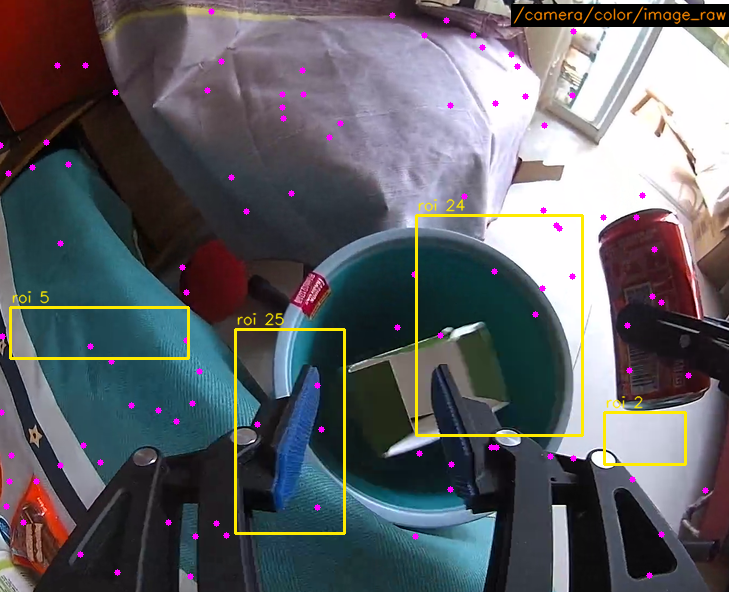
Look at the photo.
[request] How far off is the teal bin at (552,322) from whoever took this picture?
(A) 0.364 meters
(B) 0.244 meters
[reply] (B)
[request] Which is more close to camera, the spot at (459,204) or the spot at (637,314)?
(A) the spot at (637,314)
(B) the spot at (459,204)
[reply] (A)
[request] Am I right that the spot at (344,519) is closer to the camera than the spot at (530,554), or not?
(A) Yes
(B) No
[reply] (B)
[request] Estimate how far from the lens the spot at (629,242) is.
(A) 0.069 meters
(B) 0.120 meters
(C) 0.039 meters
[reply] (B)
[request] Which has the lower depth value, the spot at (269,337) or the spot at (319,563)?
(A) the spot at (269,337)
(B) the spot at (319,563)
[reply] (B)
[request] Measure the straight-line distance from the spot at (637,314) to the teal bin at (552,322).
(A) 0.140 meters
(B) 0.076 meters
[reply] (A)
